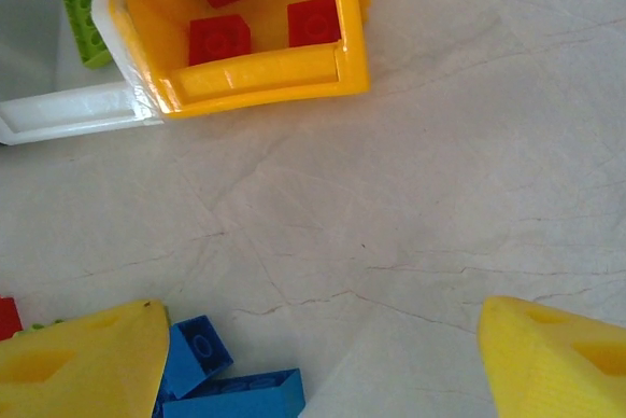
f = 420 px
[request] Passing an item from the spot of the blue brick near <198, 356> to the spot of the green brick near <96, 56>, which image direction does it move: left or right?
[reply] Left.
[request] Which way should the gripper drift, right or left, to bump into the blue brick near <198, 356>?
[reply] Left.
